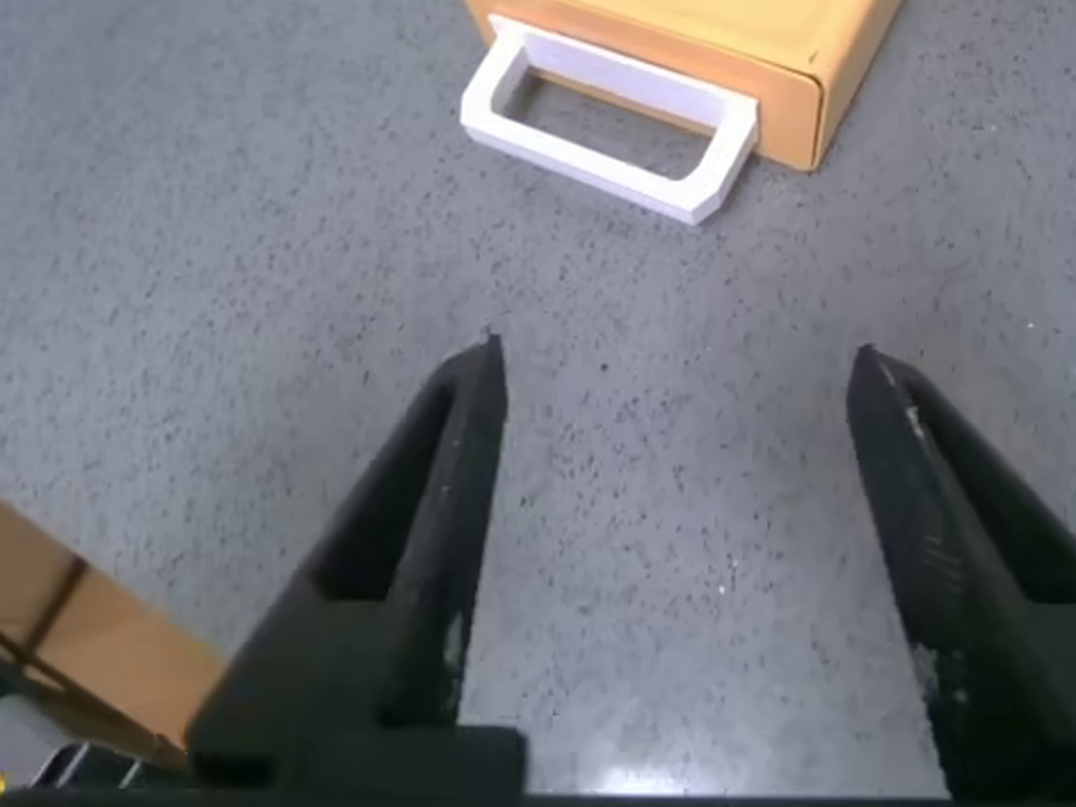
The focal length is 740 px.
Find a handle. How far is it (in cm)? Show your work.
Position in the image: (526, 49)
Edge pixels: (587, 185), (629, 59)
Size in the image = √((629 - 587)² + (185 - 59)²) = 133 px
Real size ≈ 6.3 cm
Depth = focal length · real size / size in the image = 740 · 6.3 / 133 = 35.1 cm
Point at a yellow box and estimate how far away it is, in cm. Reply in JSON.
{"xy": [775, 42], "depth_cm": 31.5}
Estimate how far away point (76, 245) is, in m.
0.460
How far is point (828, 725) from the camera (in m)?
0.312
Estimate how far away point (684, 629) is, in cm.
33.3
